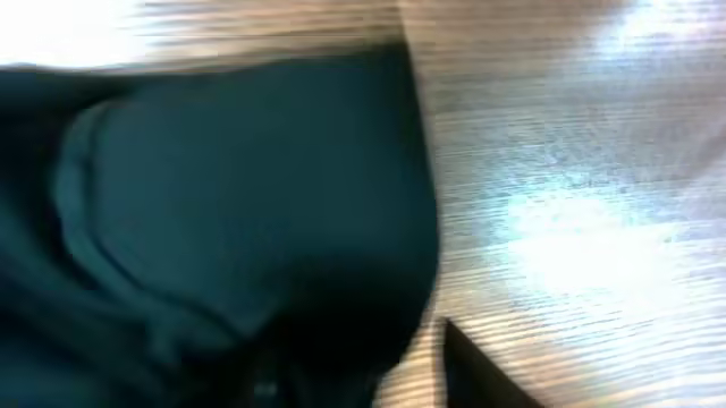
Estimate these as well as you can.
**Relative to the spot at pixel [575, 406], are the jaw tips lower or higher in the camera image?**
Higher

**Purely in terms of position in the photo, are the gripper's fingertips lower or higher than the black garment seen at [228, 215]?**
Lower

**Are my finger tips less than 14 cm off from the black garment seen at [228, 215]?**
Yep

